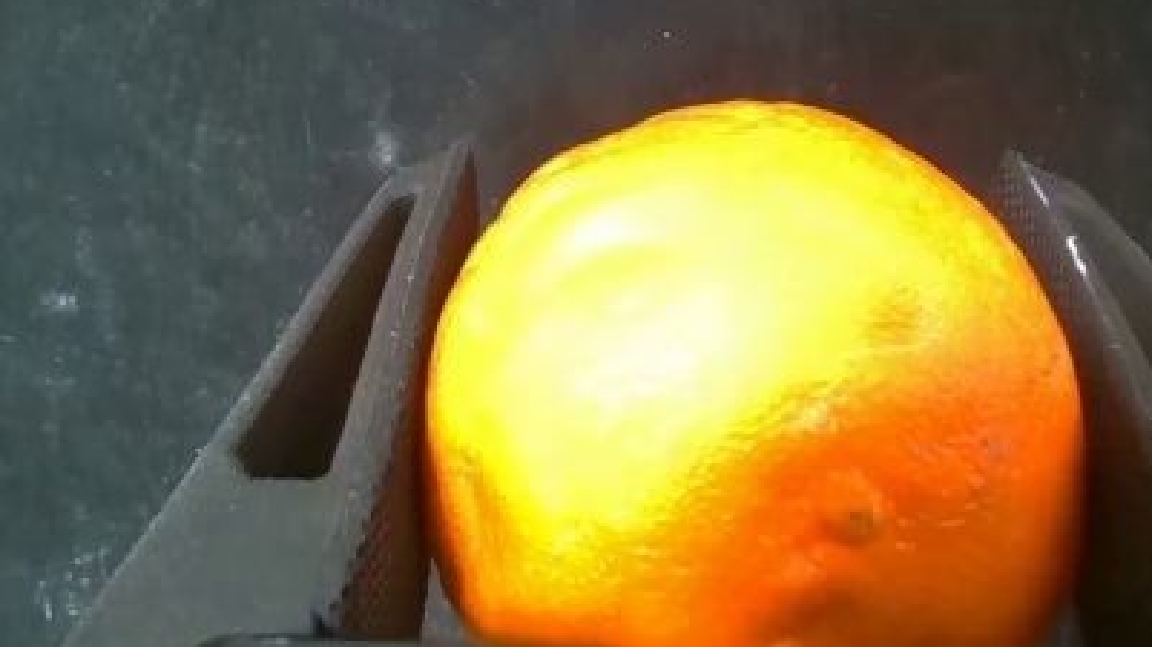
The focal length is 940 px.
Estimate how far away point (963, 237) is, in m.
0.087
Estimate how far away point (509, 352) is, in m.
0.084
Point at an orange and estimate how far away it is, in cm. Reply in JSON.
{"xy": [759, 406], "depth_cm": 7.5}
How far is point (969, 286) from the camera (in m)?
0.083
